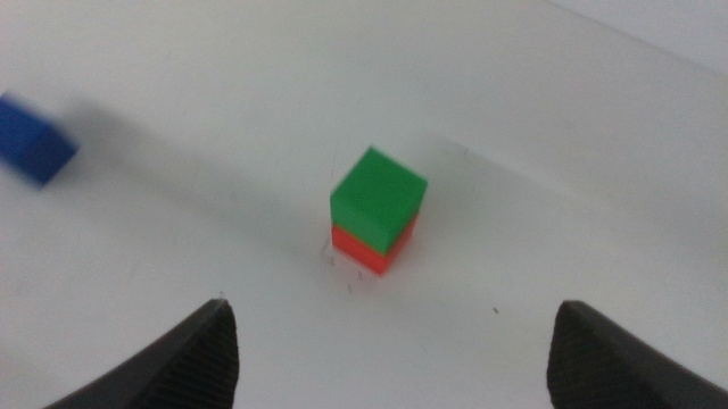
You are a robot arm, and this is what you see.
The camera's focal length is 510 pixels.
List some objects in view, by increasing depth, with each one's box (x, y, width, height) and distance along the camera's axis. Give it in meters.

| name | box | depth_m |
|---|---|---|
| green cube | [330, 148, 98, 106] | 0.344 |
| blue cube | [0, 95, 77, 90] | 0.420 |

